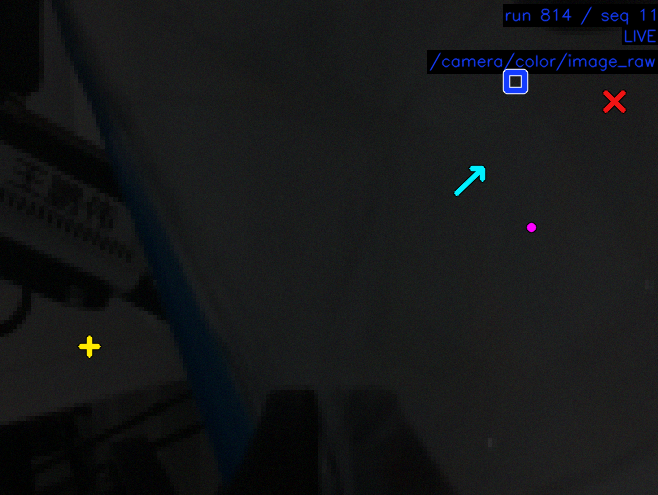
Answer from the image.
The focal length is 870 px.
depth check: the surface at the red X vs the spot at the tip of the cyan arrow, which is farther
spot at the tip of the cyan arrow
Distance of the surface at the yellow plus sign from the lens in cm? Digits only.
155
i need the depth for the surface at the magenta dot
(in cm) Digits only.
27
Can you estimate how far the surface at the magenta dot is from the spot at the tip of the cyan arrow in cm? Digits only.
3
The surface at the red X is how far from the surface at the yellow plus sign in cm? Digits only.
142
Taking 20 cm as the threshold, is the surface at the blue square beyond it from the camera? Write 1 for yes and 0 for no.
1
